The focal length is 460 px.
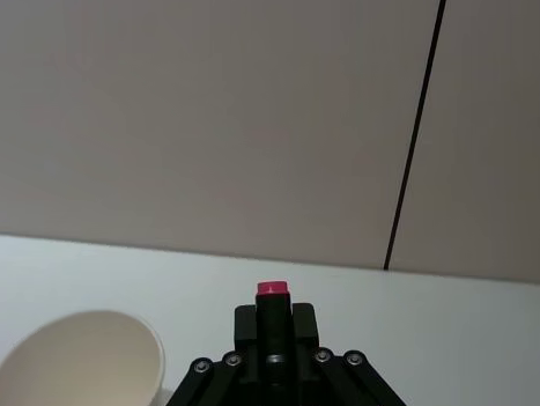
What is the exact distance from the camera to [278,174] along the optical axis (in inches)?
15.89

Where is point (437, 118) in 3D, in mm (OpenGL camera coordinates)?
(130, 66, -351)

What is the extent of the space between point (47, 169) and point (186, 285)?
0.574 ft

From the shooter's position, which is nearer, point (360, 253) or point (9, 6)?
point (9, 6)

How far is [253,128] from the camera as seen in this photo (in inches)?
14.85

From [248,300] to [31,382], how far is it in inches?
7.32

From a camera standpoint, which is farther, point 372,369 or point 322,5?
point 322,5

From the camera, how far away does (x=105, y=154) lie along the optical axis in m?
0.412

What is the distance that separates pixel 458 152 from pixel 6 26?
1.219ft

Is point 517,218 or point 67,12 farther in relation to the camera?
point 517,218

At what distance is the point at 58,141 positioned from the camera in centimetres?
40.9

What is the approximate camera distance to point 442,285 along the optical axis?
0.419 meters

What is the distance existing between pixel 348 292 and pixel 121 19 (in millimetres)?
292

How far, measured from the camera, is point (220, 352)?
35.8 centimetres

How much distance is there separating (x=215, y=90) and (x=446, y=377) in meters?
0.284

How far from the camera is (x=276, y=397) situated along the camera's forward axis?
0.141 m

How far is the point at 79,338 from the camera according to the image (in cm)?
26.8

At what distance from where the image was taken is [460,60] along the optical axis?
1.053 feet

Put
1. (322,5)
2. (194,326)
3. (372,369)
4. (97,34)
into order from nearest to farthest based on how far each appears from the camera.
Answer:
(372,369) < (322,5) < (97,34) < (194,326)

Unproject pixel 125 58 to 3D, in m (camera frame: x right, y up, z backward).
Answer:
(-0.113, 0.113, -0.350)

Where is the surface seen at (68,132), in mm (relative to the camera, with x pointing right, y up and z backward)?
(-180, 63, -402)

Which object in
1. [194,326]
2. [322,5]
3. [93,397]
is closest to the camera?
[93,397]

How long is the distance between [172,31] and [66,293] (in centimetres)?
24.3
